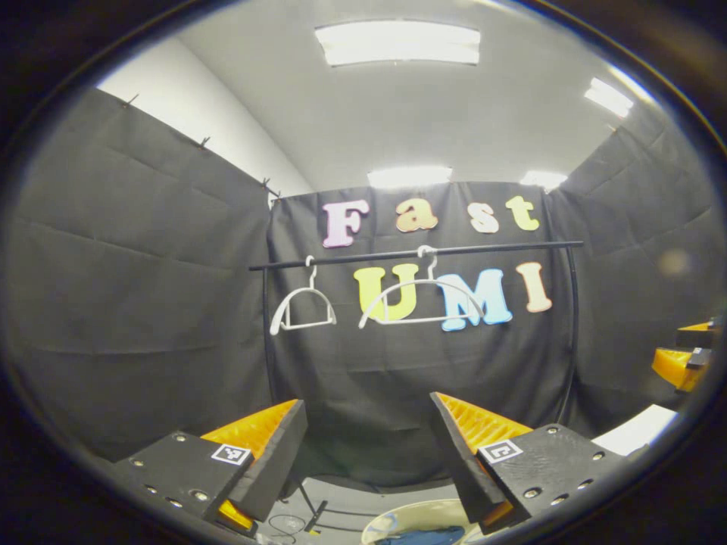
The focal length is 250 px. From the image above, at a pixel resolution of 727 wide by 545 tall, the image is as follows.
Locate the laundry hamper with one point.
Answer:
(397, 522)

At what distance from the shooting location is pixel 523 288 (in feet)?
3.195

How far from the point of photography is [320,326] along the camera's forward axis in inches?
47.09

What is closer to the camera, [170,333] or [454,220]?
[170,333]

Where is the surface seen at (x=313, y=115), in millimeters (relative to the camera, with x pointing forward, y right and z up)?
(2128, -552, 2000)

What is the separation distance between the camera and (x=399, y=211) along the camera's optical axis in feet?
4.659

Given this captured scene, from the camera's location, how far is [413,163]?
290.1 cm

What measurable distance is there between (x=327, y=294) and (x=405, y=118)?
2.303m

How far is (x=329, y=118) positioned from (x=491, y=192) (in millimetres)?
2074

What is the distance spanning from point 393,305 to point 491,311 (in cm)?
49.0

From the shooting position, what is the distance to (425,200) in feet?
4.597

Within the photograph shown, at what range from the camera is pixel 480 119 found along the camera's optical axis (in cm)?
183.9

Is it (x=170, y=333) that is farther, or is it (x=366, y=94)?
(x=366, y=94)

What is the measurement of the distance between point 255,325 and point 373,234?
0.886 meters

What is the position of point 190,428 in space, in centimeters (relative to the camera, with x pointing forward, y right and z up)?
(58.5, -70.4, -71.9)

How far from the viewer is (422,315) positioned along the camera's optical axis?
1148mm

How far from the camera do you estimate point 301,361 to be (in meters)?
1.140
